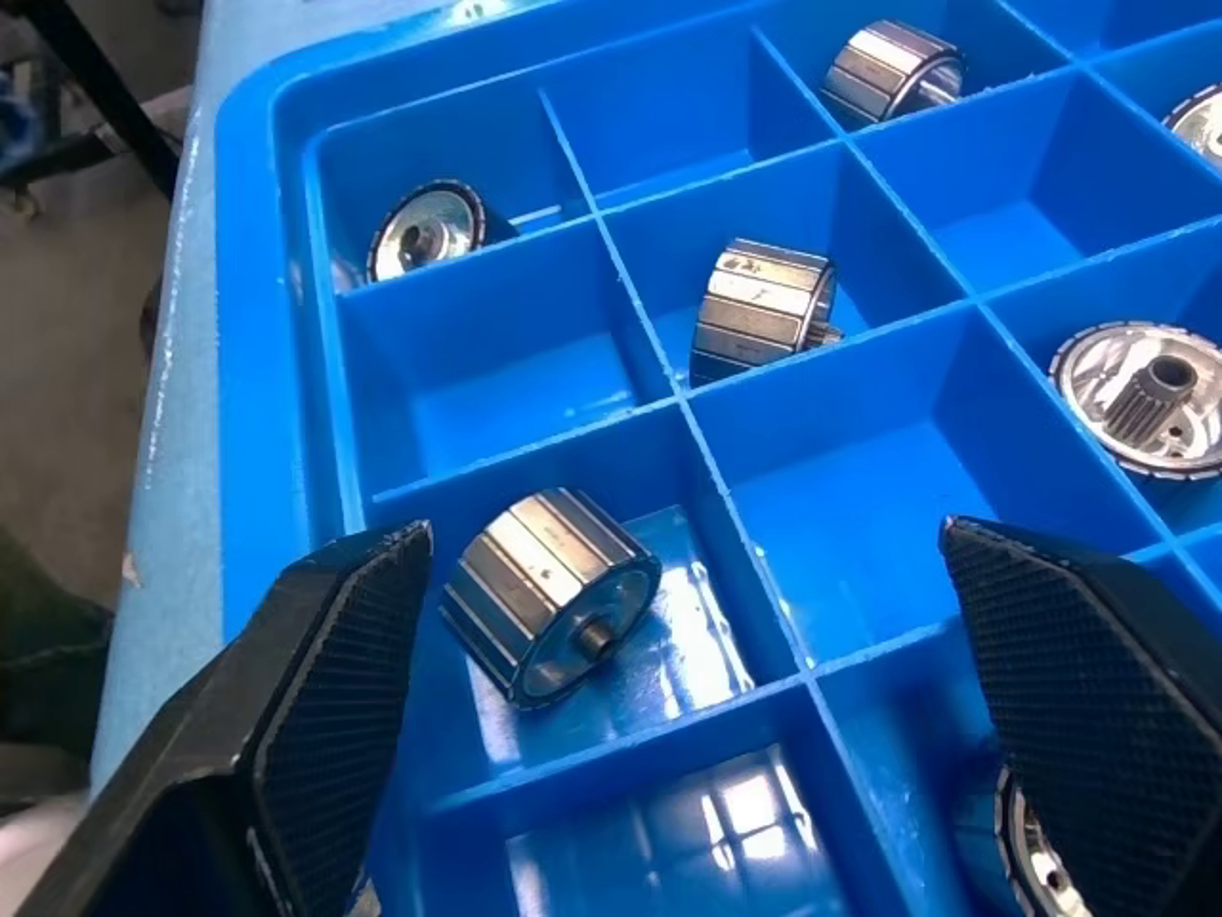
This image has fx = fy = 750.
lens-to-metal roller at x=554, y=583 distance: 11.7 centimetres
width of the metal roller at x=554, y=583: 3.2 centimetres
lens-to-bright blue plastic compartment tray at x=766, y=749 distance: 12.8 centimetres
